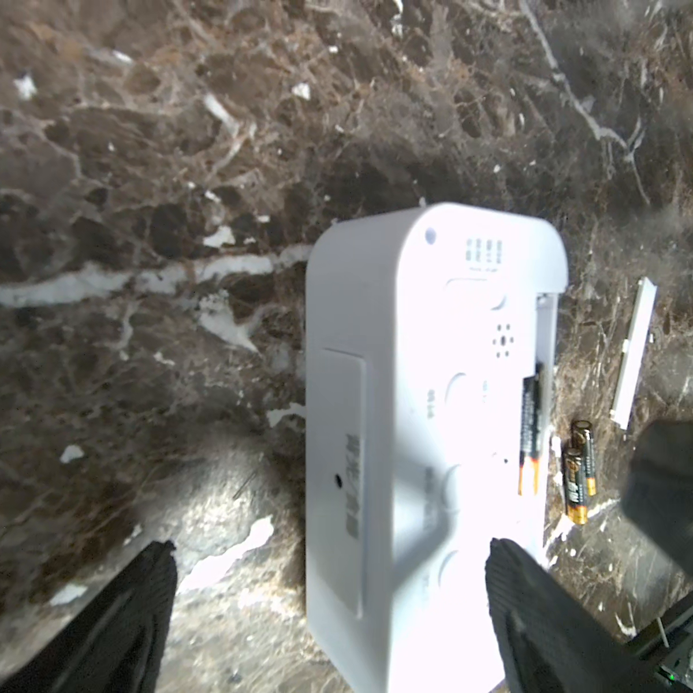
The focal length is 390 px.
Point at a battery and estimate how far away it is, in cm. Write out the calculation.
Position in the image: (582, 429)
Edge pixels: (580, 419), (588, 494)
Size in pixels = √((588 - 580)² + (494 - 419)²) = 75 px
Real size ≈ 4.4 cm
Distance from the camera = focal length · real size / size in pixels = 390 · 4.4 / 75 = 22.9 cm
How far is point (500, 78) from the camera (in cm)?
17.1
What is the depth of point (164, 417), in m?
0.11
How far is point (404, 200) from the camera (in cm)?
14.6
